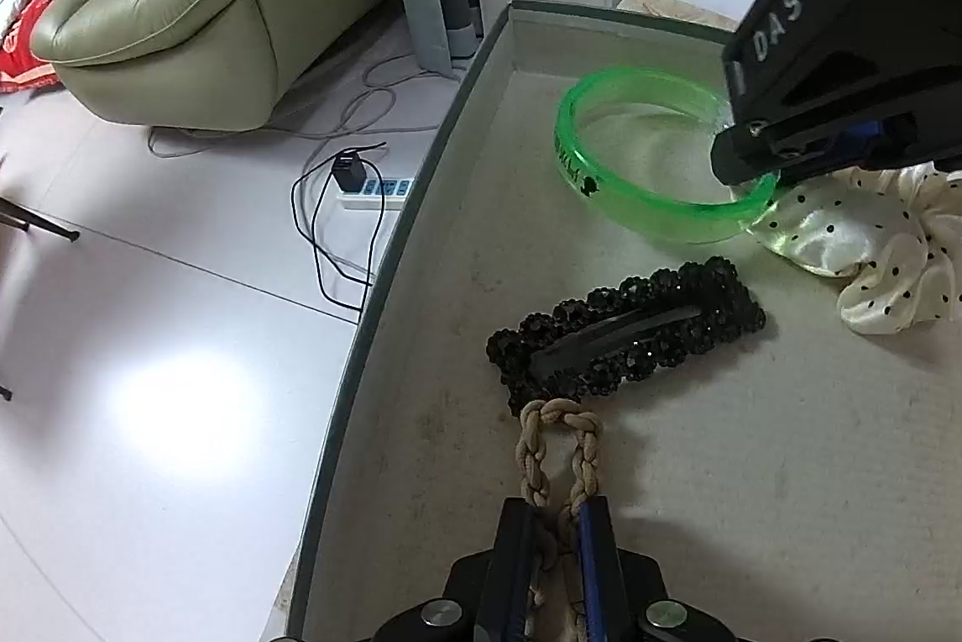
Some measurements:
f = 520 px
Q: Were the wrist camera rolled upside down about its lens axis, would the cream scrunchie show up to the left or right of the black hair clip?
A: left
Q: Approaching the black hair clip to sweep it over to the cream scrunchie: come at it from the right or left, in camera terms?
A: left
